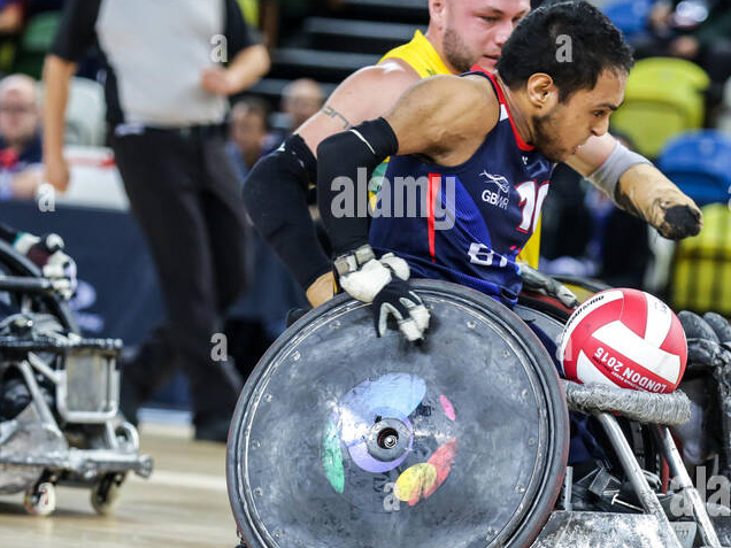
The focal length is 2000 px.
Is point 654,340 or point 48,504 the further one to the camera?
point 48,504

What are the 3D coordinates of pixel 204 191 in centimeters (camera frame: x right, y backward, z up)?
(-65, -805, 33)

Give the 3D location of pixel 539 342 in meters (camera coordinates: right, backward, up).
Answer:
(0.35, -4.02, -0.14)

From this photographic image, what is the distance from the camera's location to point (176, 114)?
7970 millimetres

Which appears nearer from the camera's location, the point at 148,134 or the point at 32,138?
the point at 148,134

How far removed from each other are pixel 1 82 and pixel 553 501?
27.7ft

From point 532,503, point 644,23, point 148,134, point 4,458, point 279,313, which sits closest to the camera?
point 532,503

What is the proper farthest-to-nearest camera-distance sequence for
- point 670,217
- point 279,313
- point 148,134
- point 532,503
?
1. point 279,313
2. point 148,134
3. point 670,217
4. point 532,503

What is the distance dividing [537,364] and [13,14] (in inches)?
402

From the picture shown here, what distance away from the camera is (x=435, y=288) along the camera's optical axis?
13.4ft

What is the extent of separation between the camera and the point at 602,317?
14.0 feet

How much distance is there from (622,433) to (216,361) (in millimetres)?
4212

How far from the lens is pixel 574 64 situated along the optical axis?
168 inches

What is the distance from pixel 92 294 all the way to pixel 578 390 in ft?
22.0

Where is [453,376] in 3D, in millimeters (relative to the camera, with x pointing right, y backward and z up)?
(176, -4004, -205)

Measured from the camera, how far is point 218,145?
804cm

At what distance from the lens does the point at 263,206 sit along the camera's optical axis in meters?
4.38

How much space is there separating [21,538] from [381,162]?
1.67 meters

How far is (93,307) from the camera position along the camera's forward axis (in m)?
10.5

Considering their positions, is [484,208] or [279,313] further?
[279,313]

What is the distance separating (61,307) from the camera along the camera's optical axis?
6124 millimetres

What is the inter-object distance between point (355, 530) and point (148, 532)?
5.69ft

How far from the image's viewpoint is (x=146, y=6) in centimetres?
804
